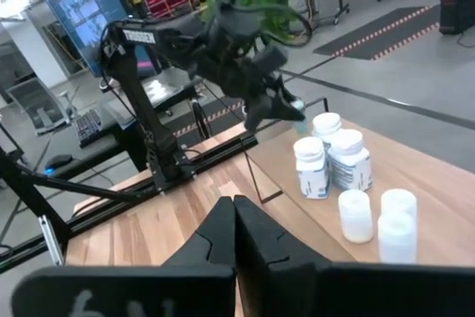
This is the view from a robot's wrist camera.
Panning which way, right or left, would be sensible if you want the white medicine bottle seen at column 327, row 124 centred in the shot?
Right.

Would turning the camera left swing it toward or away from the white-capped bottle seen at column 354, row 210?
Away from.

